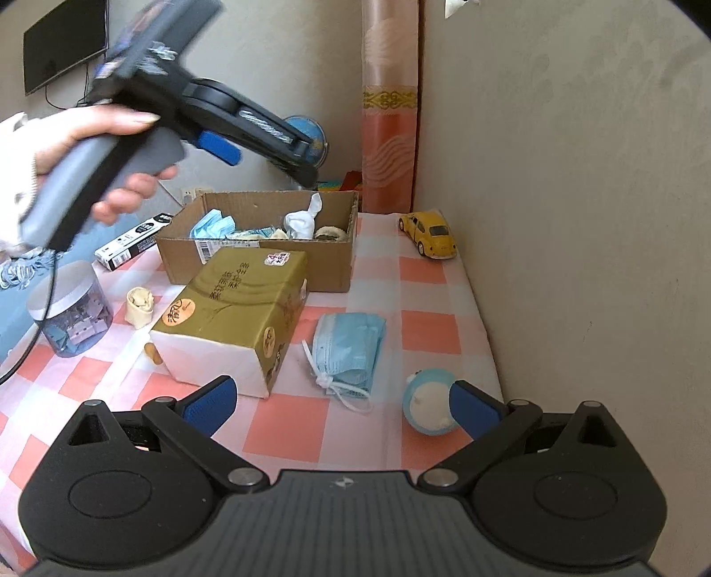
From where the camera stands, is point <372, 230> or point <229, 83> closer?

Point <372, 230>

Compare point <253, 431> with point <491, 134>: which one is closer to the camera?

Point <253, 431>

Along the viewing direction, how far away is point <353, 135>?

~1175 mm

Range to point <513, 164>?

~251 mm

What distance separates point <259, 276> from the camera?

~277 mm

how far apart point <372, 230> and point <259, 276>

~252 mm

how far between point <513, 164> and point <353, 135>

~1073 mm

